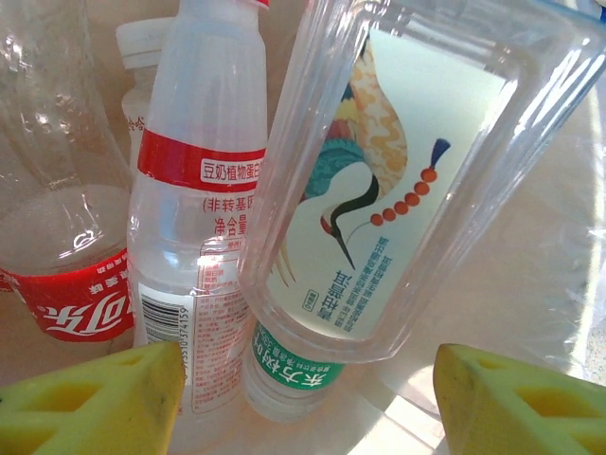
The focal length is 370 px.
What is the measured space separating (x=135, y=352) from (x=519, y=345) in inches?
17.82

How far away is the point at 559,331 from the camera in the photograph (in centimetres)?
42.9

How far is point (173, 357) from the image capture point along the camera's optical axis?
0.289 ft

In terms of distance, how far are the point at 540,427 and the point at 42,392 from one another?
0.084 meters

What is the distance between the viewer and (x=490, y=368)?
0.075 m

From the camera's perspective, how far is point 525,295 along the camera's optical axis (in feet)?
1.389

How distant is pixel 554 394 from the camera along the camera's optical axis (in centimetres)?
6.9

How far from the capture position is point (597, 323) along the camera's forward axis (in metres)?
0.437

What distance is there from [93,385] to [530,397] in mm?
84

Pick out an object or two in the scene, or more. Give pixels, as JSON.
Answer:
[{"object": "cola bottle", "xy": [66, 246]}, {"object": "red-and-white labelled bottle", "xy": [204, 190]}]

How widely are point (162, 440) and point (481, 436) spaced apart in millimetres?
67

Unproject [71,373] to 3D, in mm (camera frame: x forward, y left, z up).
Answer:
(72, 46, -29)

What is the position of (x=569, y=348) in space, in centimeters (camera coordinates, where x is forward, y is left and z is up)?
(42.8, -31.3, -14.2)

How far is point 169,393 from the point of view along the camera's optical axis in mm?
86

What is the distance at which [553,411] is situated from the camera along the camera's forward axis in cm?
7.0
